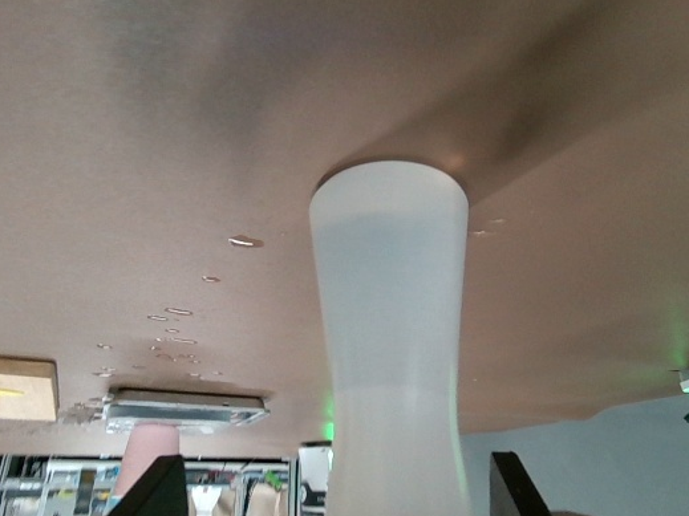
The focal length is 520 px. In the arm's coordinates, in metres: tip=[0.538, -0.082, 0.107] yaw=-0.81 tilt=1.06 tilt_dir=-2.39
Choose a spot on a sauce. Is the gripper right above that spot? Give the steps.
Sauce: at (389, 390)
Spot straight below the gripper: (349, 158)
Offset right in the image ≈ 0.017 m
Offset up in the image ≈ -0.013 m
Image right, in the arm's axes = (cos(yaw), sin(yaw)) = (cos(-0.81), sin(-0.81)) = (0.689, -0.724)
Image up, in the arm's axes = (-sin(yaw), cos(yaw)) = (0.724, 0.689)
Move = offset right × image right + offset up × image up = 0.017 × (0.689, -0.724) + (-0.013) × (0.724, 0.689) = (0.002, -0.021) m
New position = tip + move = (0.538, -0.082) + (0.002, -0.021) = (0.540, -0.103) m
Length of the move = √(0.002² + (-0.021)²) = 0.021 m
Lined up (within 0.02 m)? 0.021 ≥ 0.02, so no
